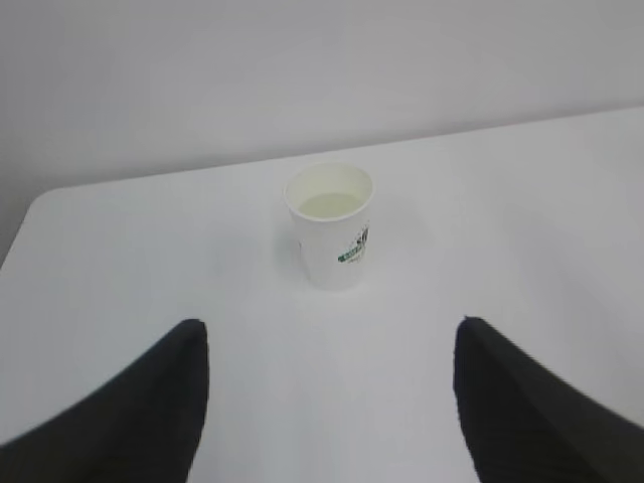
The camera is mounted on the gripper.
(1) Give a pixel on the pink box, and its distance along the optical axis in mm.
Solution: Pink box not visible.
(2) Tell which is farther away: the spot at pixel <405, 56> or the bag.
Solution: Not visible.
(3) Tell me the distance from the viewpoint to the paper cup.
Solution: Approx. 418 mm.
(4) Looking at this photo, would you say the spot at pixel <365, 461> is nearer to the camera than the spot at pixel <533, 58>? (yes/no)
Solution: Yes.
